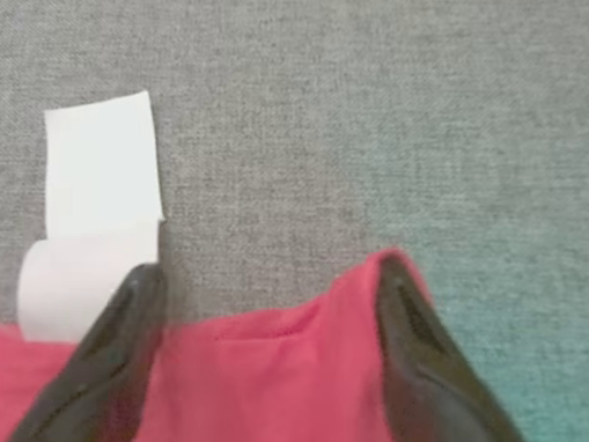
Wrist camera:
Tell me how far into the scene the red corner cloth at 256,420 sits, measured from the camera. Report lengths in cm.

10.1 centimeters

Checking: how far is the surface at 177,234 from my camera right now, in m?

0.119 meters

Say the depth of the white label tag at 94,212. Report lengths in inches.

4.8 inches

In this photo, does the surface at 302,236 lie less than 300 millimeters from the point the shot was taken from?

Yes

